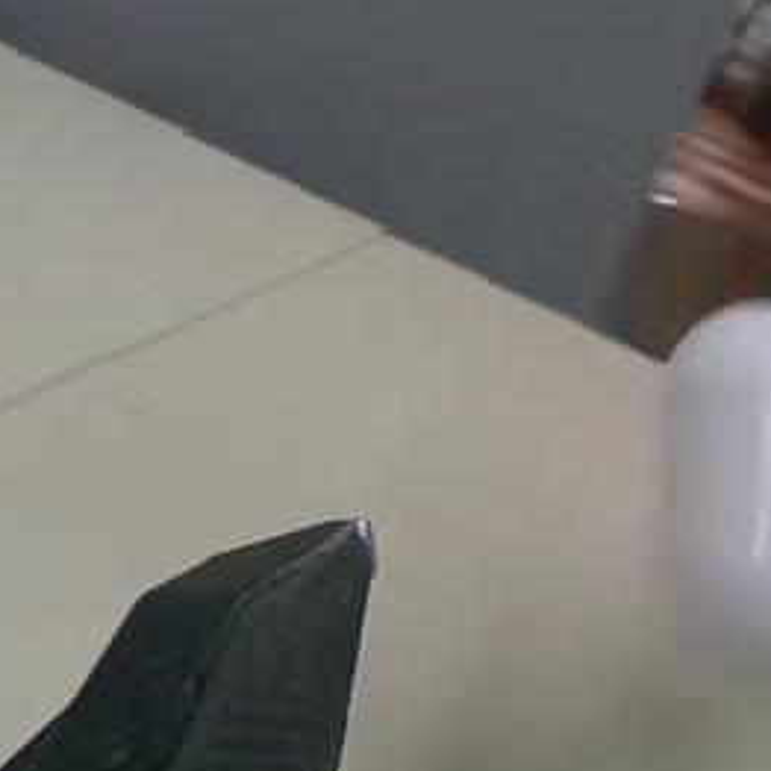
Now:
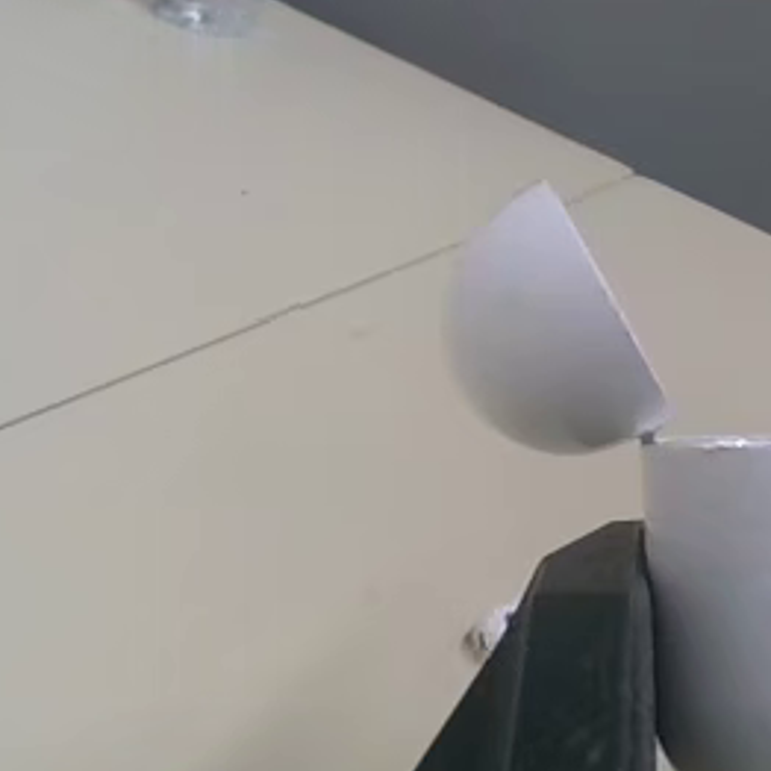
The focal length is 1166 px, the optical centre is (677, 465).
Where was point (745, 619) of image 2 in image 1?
moved
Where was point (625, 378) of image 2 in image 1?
moved
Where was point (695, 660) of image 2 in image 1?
moved
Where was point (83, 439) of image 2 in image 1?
out of view
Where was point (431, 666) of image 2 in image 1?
out of view
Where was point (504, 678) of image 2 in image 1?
on the gripper
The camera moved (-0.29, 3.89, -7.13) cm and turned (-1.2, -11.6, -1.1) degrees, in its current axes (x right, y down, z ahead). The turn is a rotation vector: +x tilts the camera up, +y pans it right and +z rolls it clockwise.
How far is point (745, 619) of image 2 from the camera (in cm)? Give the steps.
Match in image 1: it moved, so can't triangulate
Depth by eye ≈ 8.2 cm
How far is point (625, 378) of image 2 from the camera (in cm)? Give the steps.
Match in image 1: it moved, so can't triangulate
Depth by eye ≈ 9.8 cm
